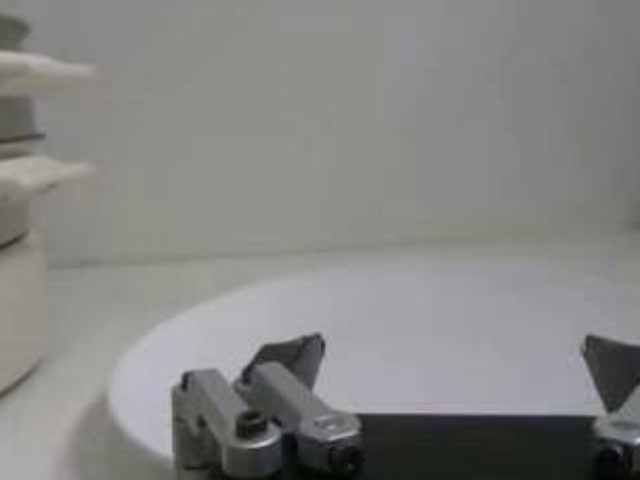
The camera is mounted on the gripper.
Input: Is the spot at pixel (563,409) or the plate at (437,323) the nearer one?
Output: The spot at pixel (563,409) is closer.
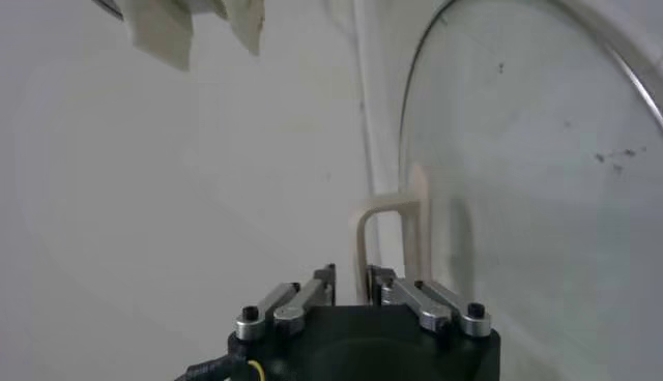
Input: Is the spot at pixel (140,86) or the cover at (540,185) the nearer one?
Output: The cover at (540,185) is closer.
